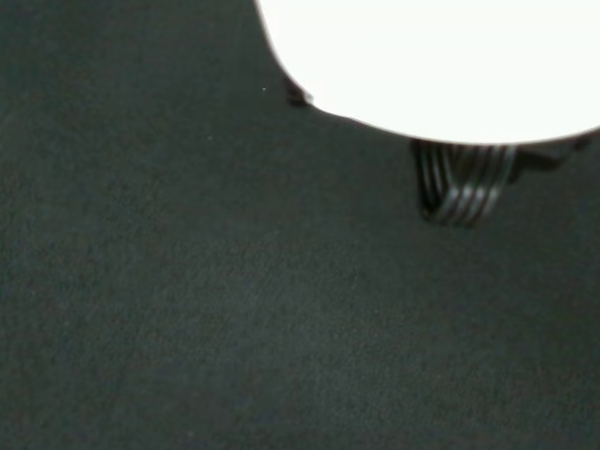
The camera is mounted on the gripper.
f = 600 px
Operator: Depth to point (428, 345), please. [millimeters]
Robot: Roughly 237 millimeters.
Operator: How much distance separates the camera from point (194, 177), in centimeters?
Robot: Roughly 23.7 centimeters.
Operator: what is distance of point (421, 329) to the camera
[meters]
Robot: Roughly 0.236 meters.
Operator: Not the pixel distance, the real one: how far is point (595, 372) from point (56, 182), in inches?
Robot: Roughly 8.7 inches.
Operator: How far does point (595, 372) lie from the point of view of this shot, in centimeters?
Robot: Roughly 23.2 centimeters.
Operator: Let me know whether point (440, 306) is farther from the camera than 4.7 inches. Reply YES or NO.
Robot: YES.
